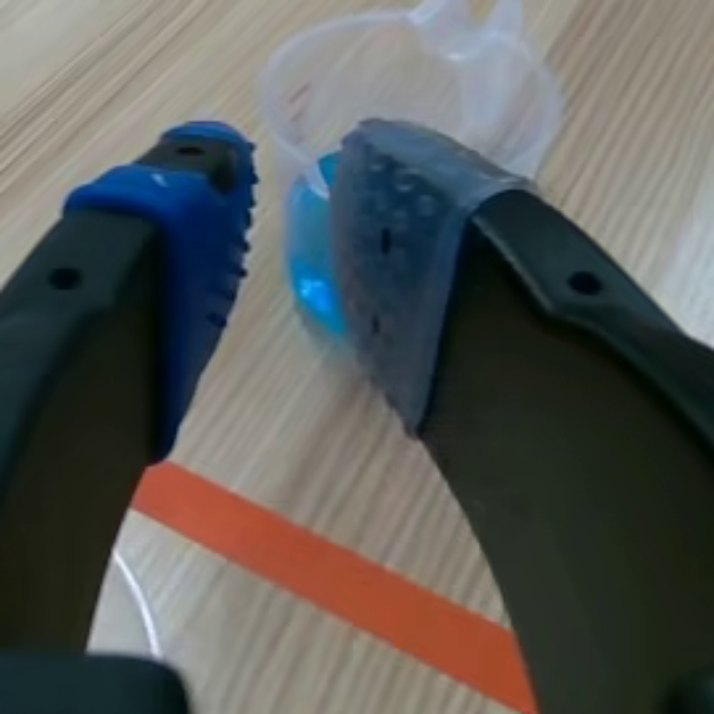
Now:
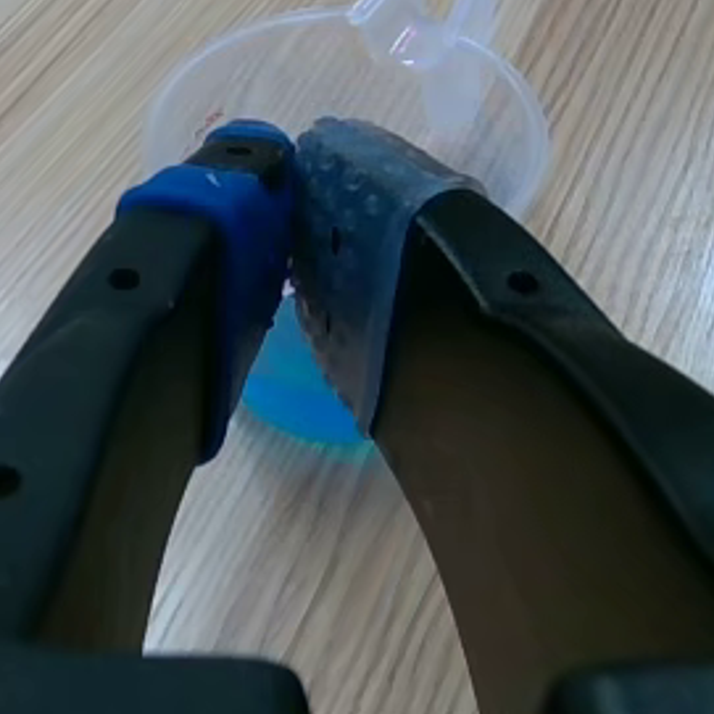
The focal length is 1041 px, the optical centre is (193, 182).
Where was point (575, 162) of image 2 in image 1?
[580, 157]
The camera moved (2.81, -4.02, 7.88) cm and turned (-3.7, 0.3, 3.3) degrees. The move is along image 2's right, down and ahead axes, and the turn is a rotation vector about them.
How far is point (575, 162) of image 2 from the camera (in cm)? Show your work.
In image 1: (580, 157)
Lens distortion: small
With the camera's turn undone = (580, 157) rotated by (3.7, -0.3, -3.3) degrees = (571, 68)
Parallax in y = 68 - 162 = -94 px
Pixels from centre = 68 - 182 = -114 px
Depth = (focal length * move down - pixels from centre * move ahead) / parallax = (1041 * (-4.02) - (-114) * 7.88) / (-94) = (-4184.82 - (-898.32)) / (-94) = -3286.5 / (-94) = 35.0 cm
